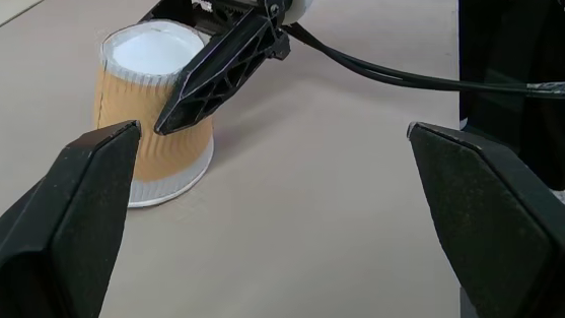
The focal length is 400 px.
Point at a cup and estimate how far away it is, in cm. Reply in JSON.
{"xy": [156, 114], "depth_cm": 18.7}
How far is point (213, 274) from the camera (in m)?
0.201
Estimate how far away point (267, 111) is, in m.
0.287
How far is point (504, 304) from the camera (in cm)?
6.7
